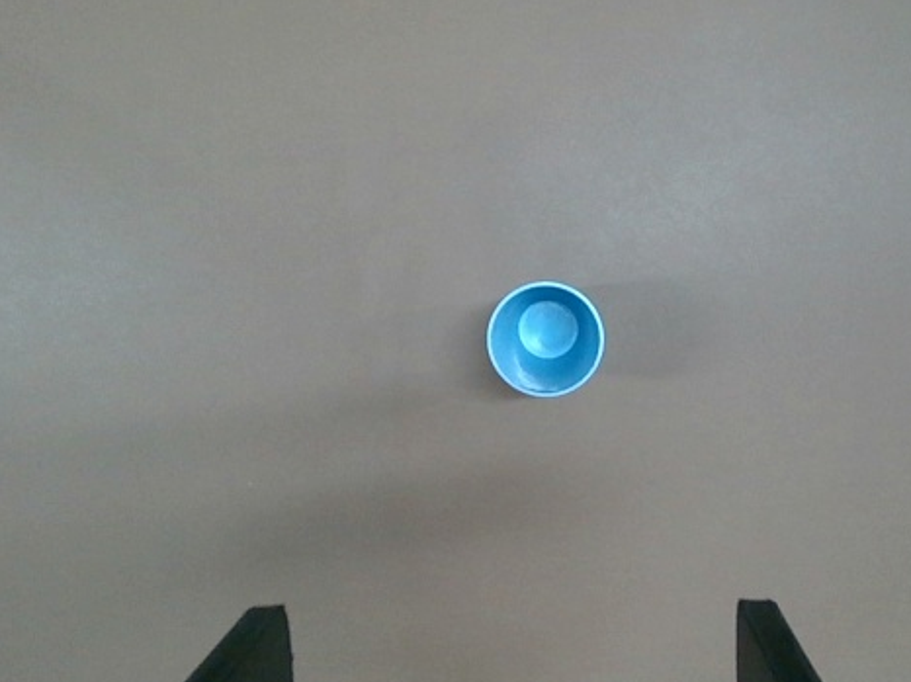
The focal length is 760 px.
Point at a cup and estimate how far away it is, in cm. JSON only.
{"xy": [546, 341], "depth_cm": 61.3}
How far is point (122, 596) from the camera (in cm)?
64.1
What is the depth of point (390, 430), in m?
0.62
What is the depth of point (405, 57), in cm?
59.7
